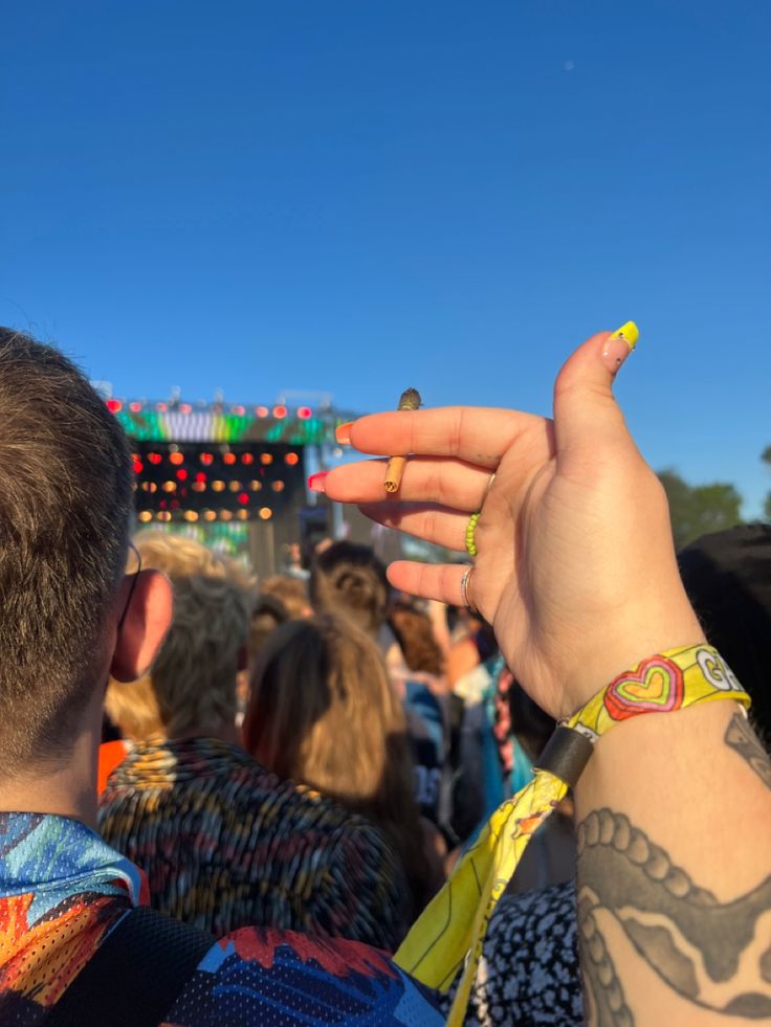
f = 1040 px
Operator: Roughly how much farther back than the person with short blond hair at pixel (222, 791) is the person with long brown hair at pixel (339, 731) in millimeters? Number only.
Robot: 243
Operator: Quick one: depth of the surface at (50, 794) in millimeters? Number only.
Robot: 798
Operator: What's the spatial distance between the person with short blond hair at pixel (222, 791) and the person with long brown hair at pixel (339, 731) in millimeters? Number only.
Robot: 280
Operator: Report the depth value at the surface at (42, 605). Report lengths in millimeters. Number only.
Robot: 774
